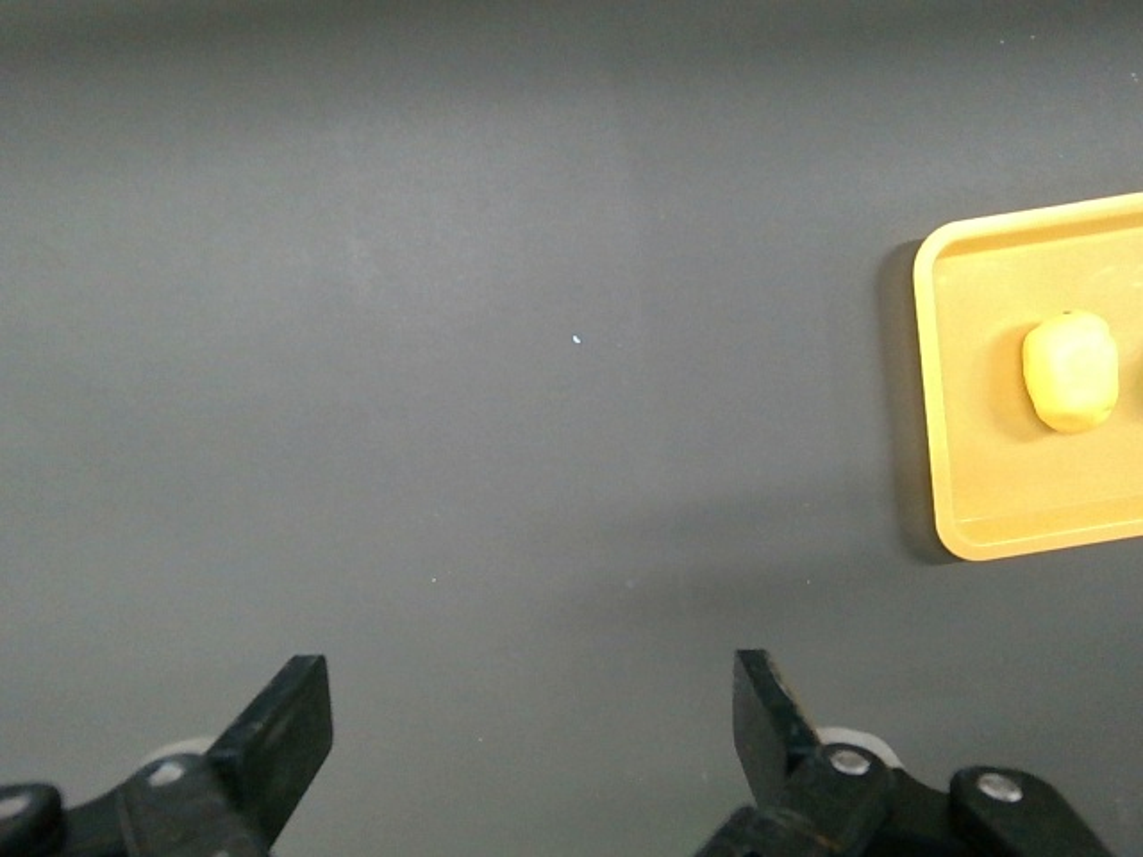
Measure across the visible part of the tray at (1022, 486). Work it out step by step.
Physical size ≈ 26.5 cm
Opposite edges: (1025, 210), (1055, 546)
Size in pixels = √((1055 − 1025)² + (546 − 210)²) = 337 px
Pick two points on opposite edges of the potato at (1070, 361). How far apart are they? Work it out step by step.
Physical size ≈ 9.2 cm
Opposite edges: (1070, 311), (1070, 432)
Size in pixels = 432 − 311 = 121 px
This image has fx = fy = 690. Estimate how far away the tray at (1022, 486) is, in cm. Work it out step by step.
Depth = focal length × physical size / size in pixels = 690 × 26.5 / 337 = 54.3 cm
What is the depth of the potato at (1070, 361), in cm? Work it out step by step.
Depth = focal length × physical size / size in pixels = 690 × 9.2 / 121 = 52.5 cm
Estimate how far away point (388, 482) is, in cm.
55.4
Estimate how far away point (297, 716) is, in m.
0.134
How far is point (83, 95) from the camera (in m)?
0.513
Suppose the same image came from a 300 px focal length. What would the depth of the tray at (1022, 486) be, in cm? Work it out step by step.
Depth = focal length × physical size / size in pixels = 300 × 26.5 / 337 = 23.6 cm
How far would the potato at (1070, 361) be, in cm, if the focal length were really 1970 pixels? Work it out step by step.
Depth = focal length × physical size / size in pixels = 1970 × 9.2 / 121 = 149.8 cm
